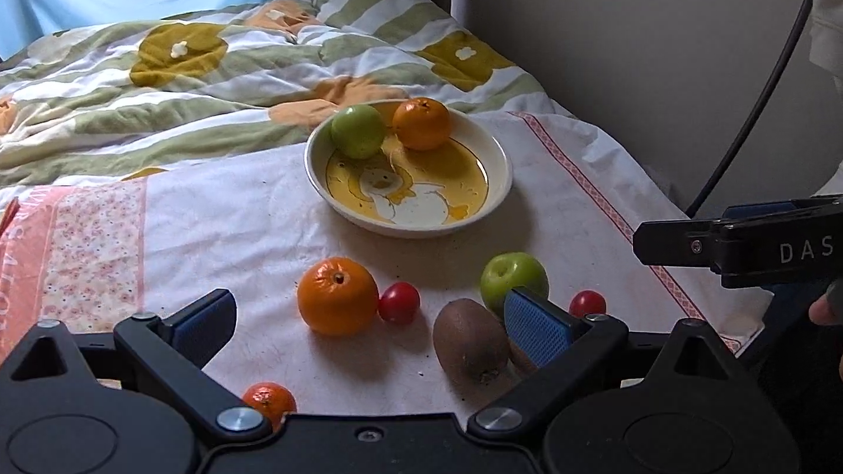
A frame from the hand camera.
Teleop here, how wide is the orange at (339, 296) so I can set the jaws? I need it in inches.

2.2 inches wide.

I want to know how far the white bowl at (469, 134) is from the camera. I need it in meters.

0.465 meters from the camera.

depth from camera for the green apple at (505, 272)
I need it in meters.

Somewhere near 0.308 meters.

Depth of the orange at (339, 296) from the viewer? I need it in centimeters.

I'd estimate 29.1 centimeters.

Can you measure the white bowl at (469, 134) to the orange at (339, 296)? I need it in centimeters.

They're about 25.5 centimeters apart.

